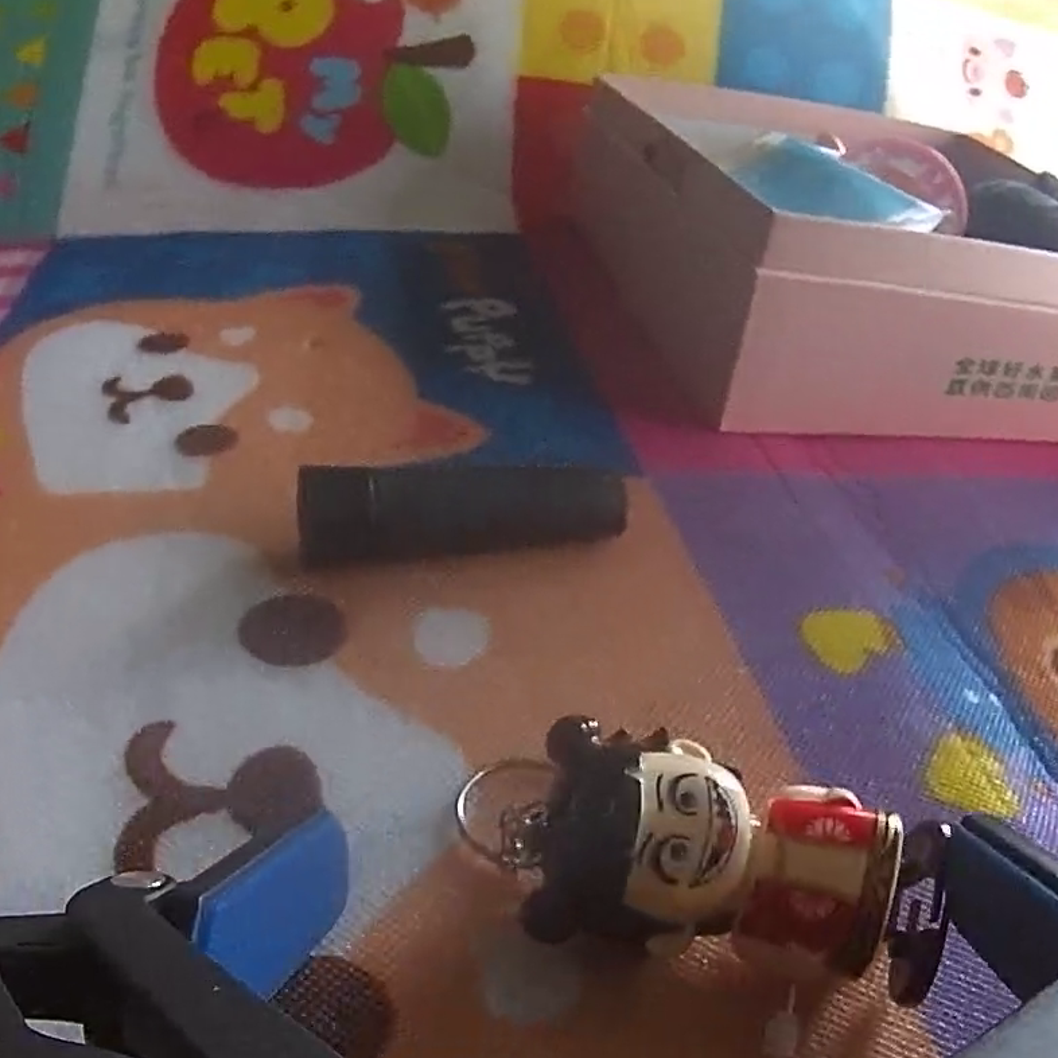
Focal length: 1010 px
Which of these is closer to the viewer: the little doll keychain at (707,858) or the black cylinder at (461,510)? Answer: The little doll keychain.
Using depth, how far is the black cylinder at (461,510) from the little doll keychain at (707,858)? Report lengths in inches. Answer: 4.5 in.
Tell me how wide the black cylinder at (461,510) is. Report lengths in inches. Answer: 0.9 in.
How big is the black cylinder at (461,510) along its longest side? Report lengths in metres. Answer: 0.076 m.
